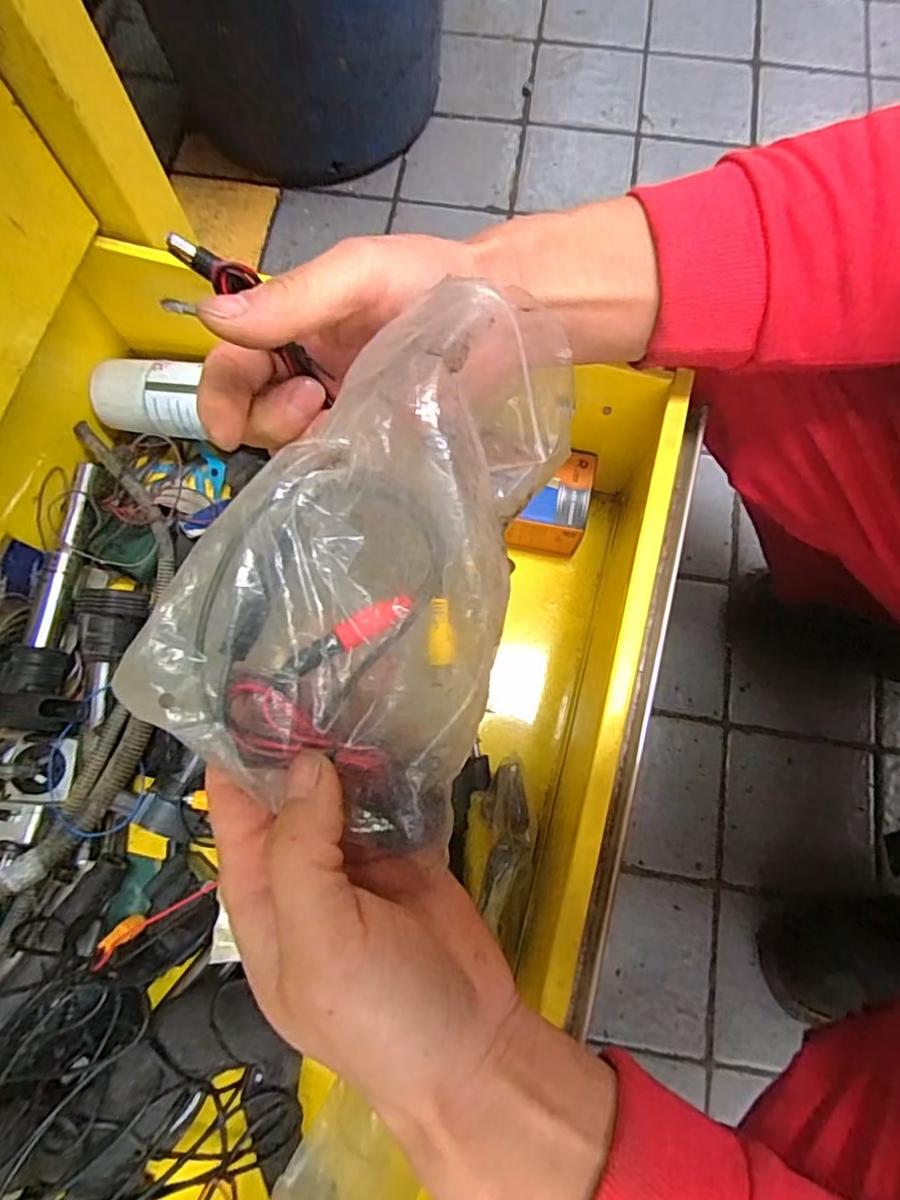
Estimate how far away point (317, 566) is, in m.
0.190
